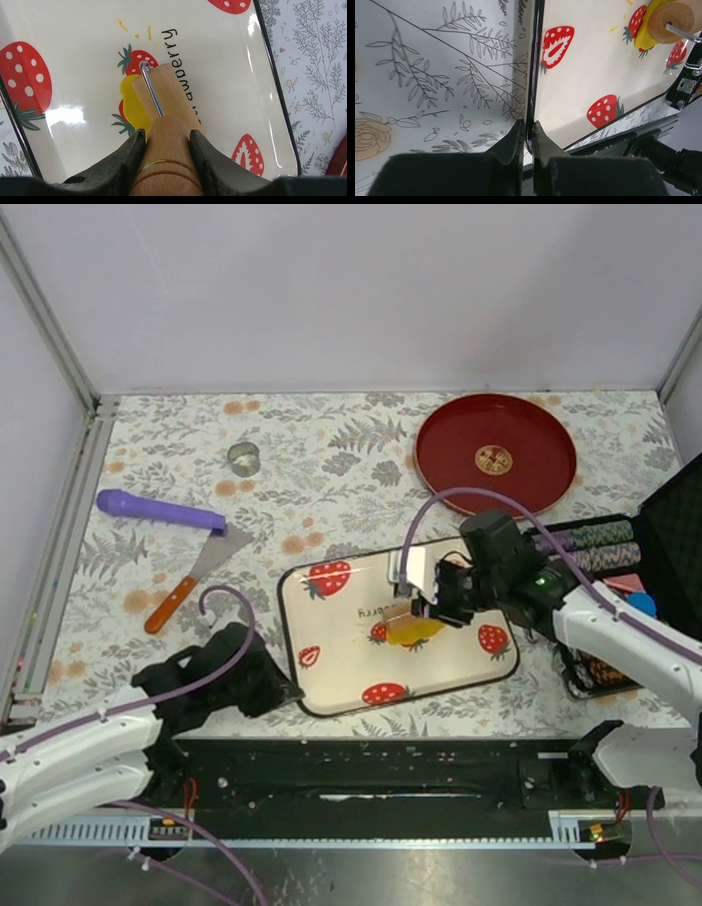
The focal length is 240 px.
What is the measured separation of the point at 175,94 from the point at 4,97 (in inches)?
6.13

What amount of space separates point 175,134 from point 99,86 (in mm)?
130

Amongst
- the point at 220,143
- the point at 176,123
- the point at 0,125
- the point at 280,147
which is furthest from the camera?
the point at 280,147

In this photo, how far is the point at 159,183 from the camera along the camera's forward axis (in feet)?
0.288

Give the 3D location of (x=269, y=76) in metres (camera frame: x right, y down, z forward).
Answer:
(0.112, -0.024, 0.287)

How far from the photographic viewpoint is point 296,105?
301 millimetres

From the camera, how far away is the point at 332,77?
0.315 m

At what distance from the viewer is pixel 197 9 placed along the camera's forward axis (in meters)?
0.263

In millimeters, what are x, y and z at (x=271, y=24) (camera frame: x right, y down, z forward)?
(115, -86, 290)

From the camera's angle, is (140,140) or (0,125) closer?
(140,140)

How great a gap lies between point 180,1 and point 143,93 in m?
0.111

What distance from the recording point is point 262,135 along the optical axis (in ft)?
0.940

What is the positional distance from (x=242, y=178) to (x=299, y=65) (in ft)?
0.884

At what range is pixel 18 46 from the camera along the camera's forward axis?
0.218m

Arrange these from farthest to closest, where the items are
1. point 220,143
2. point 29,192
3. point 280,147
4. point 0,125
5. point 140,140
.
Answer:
point 280,147 → point 220,143 → point 0,125 → point 140,140 → point 29,192

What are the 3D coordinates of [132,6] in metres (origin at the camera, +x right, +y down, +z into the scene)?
(-0.041, -0.092, 0.245)

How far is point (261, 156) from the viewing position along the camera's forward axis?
0.940ft

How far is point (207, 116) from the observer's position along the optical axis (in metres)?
0.268

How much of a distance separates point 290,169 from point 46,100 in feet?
0.937

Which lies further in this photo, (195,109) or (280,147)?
(280,147)

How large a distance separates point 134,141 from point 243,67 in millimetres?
195

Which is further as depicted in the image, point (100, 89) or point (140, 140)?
point (100, 89)

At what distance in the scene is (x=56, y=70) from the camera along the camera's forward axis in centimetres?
22.7
